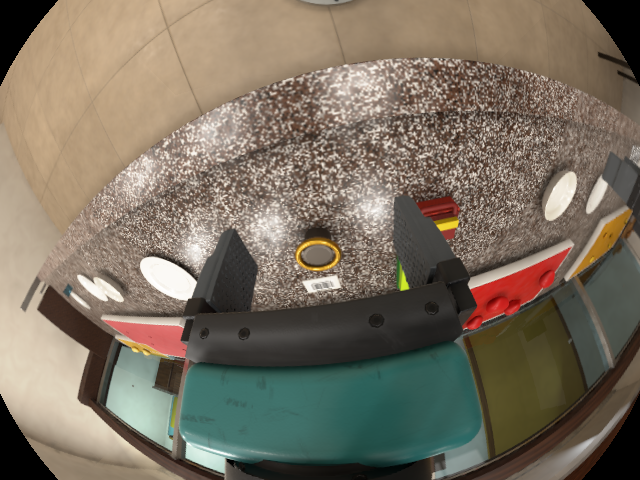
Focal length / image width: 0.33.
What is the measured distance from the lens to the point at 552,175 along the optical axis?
14.57 inches

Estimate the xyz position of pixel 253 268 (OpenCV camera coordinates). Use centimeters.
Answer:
(-4.5, 1.9, 13.9)

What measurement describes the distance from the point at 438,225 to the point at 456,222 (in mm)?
48

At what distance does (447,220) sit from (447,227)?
1.6cm

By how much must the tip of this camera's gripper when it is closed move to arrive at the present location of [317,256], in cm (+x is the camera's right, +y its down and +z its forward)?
(-0.4, 4.0, 35.4)

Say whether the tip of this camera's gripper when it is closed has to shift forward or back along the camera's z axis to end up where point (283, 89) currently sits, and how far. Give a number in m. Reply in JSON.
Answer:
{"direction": "forward", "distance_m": 0.138}

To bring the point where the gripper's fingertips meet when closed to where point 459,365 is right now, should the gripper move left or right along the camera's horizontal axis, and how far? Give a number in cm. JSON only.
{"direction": "right", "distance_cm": 3.9}

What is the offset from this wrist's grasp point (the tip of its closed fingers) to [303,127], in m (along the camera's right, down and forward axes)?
(-0.025, -0.181, 0.184)

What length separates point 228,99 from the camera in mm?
989

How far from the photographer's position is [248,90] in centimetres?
96.8

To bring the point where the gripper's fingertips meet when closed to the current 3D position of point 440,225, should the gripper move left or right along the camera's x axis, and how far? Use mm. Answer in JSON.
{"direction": "right", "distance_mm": 262}

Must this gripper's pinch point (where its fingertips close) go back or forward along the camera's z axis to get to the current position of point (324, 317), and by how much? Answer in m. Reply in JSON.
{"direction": "back", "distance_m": 0.068}

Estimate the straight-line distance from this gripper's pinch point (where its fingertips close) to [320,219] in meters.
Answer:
0.365

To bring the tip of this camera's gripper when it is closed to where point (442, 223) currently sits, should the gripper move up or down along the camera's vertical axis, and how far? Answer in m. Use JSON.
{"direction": "up", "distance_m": 0.033}

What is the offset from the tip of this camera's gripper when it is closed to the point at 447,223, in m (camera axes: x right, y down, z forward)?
(0.278, -0.033, 0.276)

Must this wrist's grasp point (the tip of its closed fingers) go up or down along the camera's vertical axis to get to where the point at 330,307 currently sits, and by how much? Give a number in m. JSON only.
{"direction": "down", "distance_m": 0.024}

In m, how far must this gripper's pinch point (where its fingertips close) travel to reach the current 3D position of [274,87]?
0.277

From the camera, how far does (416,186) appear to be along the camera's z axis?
1.423 feet

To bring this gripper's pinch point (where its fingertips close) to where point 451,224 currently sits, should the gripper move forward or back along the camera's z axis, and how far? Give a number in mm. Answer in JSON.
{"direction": "forward", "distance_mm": 278}

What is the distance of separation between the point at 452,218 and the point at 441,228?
0.118ft
